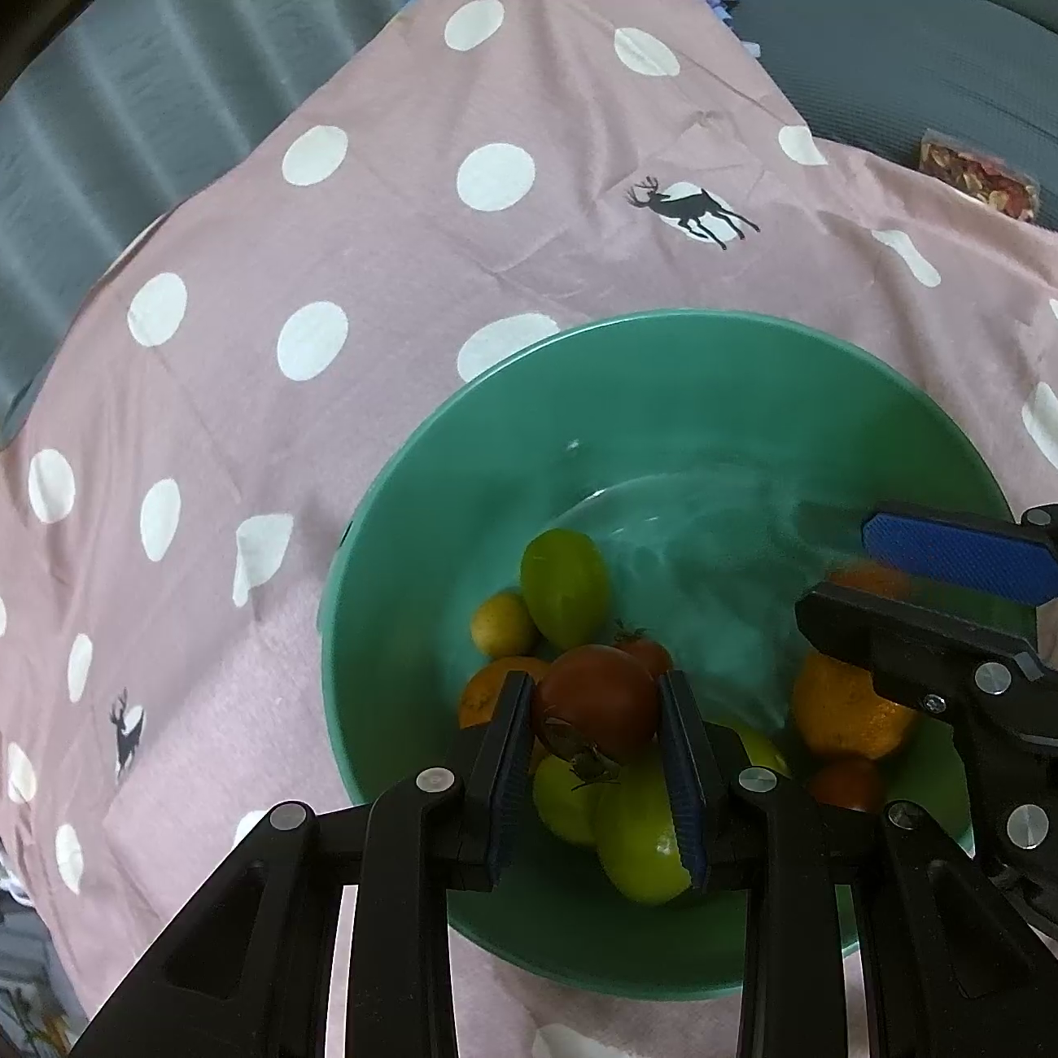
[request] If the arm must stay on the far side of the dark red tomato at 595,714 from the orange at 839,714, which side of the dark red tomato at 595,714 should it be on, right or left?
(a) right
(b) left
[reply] (b) left
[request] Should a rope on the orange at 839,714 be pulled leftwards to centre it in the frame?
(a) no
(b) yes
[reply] (b) yes
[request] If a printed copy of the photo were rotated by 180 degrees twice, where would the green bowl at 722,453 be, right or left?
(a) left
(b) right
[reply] (b) right
